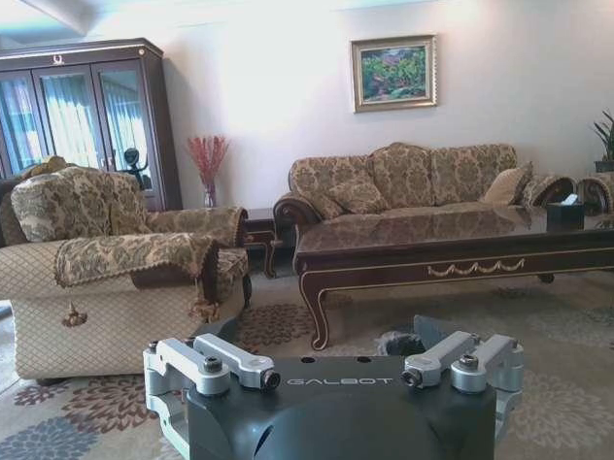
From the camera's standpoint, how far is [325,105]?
3698 mm

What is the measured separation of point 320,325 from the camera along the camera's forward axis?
1870mm

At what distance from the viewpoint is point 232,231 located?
2363mm

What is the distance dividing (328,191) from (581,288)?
1947mm

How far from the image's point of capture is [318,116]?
372.1cm

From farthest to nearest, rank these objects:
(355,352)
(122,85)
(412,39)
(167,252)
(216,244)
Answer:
(412,39)
(122,85)
(355,352)
(216,244)
(167,252)

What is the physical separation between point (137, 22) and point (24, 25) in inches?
35.63

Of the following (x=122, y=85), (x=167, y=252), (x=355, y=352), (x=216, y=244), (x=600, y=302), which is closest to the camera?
(x=167, y=252)

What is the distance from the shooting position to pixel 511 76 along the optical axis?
362.2 cm

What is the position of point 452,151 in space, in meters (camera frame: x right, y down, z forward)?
(1.317, -0.709, 3.476)

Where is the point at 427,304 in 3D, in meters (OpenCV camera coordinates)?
(0.749, 0.461, 2.362)

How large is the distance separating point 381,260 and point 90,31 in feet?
11.886

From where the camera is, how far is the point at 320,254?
178.3 centimetres

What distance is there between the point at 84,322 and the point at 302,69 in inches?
116.87

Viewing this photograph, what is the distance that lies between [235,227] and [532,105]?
3136mm

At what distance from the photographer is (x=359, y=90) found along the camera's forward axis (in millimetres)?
3664

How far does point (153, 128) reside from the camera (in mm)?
3370

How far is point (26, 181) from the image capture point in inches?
64.04

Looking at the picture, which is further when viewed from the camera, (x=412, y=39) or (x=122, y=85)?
(x=412, y=39)

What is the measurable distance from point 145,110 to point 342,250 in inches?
98.18

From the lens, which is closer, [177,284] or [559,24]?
[177,284]

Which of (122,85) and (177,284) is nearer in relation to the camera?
(177,284)

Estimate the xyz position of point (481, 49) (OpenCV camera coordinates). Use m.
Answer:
(1.633, -1.697, 3.586)
